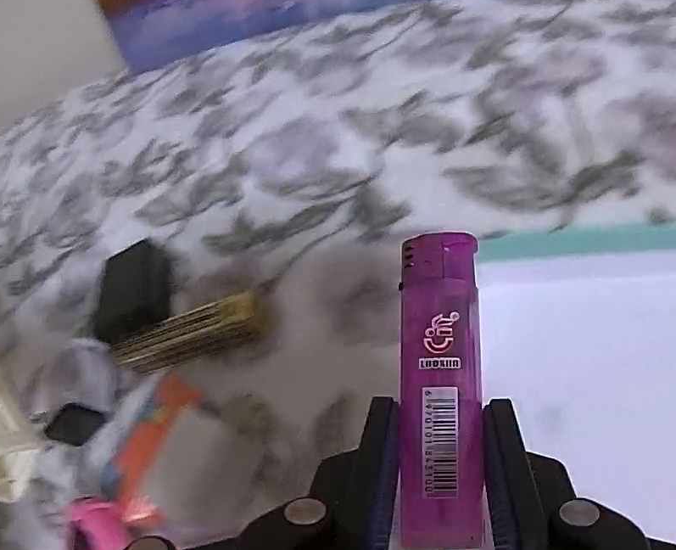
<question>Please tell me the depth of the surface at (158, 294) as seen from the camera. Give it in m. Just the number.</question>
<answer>0.253</answer>
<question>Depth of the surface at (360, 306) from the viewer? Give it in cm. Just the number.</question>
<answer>22.7</answer>
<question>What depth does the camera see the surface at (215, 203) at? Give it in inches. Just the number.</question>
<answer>11.7</answer>
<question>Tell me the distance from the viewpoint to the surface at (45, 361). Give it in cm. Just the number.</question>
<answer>28.9</answer>
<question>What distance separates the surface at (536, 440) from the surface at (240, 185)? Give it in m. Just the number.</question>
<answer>0.211</answer>
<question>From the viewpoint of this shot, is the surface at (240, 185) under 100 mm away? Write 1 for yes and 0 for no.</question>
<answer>0</answer>
